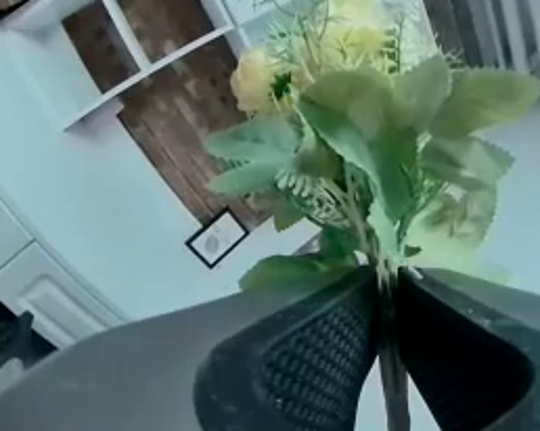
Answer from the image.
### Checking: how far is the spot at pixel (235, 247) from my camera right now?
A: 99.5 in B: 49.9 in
B

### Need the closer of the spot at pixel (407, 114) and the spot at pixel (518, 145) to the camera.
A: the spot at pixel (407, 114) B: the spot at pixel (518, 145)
A

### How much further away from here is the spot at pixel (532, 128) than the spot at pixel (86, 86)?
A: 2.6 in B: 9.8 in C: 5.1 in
B

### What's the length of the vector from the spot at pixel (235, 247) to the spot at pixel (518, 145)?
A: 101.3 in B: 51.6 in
B

